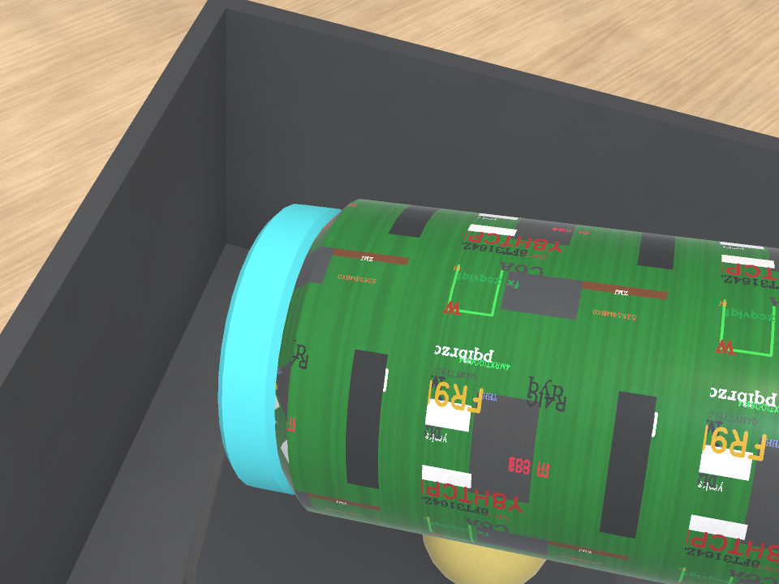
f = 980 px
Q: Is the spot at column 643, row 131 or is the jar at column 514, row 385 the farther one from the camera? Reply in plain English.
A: The spot at column 643, row 131 lies farther out.
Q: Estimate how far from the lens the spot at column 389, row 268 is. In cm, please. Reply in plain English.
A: That's 22.8 centimetres.
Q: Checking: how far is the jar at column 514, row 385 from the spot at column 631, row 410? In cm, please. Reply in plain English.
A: Somewhere around 2.5 centimetres.
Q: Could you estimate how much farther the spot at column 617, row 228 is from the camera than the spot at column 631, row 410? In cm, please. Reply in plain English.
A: By about 14.4 centimetres.
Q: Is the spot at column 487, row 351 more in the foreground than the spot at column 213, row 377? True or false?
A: True.
